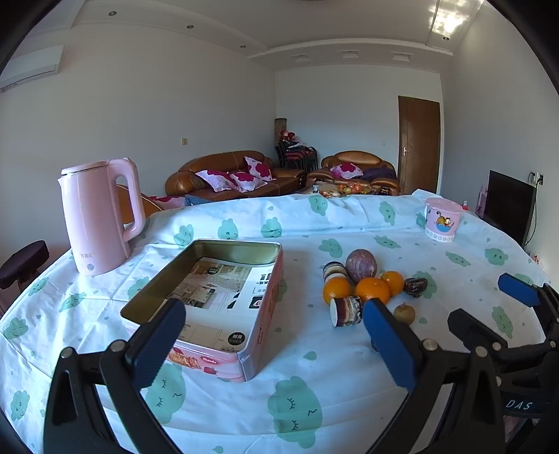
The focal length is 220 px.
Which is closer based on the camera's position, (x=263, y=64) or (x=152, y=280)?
(x=152, y=280)

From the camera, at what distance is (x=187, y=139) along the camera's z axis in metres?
2.437

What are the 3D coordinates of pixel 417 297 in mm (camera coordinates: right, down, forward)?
(204, 82, 244)

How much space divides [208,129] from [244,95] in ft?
3.770

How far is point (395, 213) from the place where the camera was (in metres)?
0.463

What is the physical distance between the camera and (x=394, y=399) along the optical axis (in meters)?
0.126

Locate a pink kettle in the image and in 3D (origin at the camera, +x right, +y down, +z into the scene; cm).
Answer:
(94, 217), at (-33.5, -4.1, 29.6)

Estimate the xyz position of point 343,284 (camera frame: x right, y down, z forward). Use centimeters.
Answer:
(8.5, 5.6, 24.8)

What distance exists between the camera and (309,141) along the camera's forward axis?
4.060 meters

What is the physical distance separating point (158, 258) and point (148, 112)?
240.5 centimetres

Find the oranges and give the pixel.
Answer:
[372,289]

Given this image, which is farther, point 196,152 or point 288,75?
point 288,75

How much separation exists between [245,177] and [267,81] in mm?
2770

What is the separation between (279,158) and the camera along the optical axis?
3934mm

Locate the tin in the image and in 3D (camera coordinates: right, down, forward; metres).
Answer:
(266, 307), at (-0.008, 0.071, 0.211)

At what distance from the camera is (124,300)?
256mm

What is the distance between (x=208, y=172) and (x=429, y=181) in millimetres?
3962

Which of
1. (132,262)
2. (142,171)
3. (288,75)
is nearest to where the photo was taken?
(132,262)

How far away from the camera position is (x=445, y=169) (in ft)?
9.476

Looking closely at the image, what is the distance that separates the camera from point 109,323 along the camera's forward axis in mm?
209
